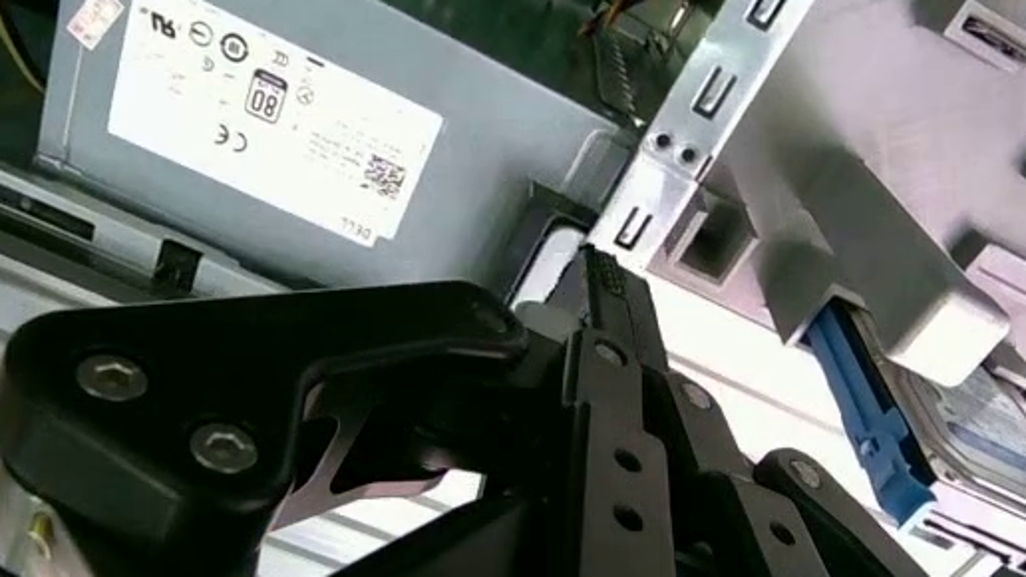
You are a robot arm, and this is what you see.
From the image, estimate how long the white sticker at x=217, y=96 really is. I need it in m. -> ~0.077 m
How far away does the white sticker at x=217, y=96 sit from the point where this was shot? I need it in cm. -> ~19.6 cm
